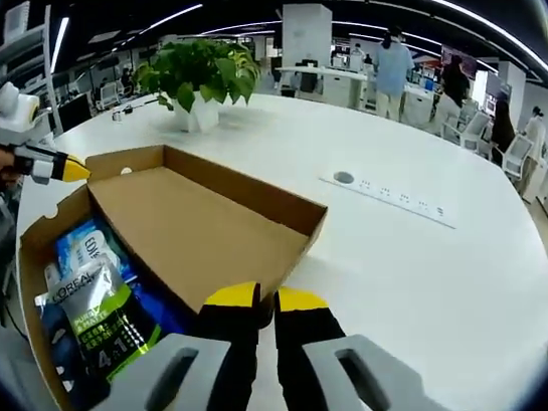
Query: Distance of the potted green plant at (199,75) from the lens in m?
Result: 0.445 m
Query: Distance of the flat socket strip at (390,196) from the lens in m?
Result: 0.351 m
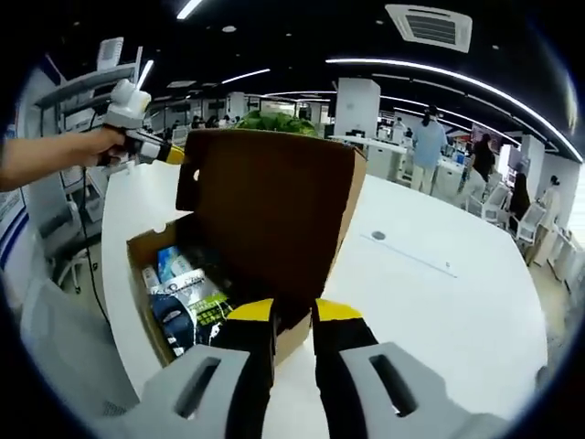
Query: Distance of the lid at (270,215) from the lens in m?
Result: 0.229 m
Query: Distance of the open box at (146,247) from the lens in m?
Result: 0.278 m
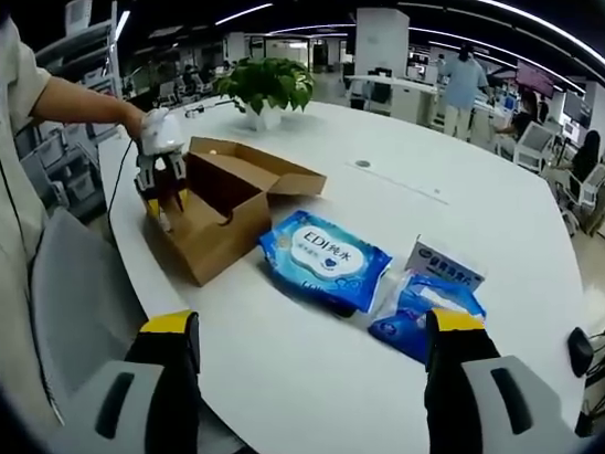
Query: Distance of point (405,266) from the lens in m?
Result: 0.329 m
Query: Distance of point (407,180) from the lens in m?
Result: 0.535 m
